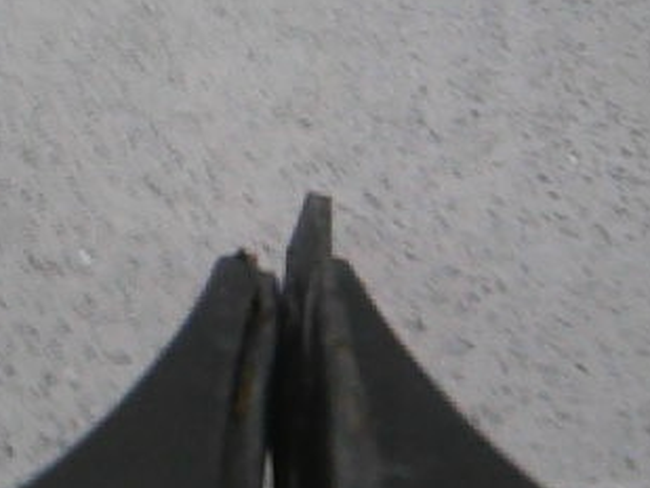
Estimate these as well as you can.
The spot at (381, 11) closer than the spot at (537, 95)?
no
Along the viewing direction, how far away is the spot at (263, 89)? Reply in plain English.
Roughly 30.5 cm from the viewpoint.
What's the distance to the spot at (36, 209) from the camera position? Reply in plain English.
Approximately 25.5 cm.
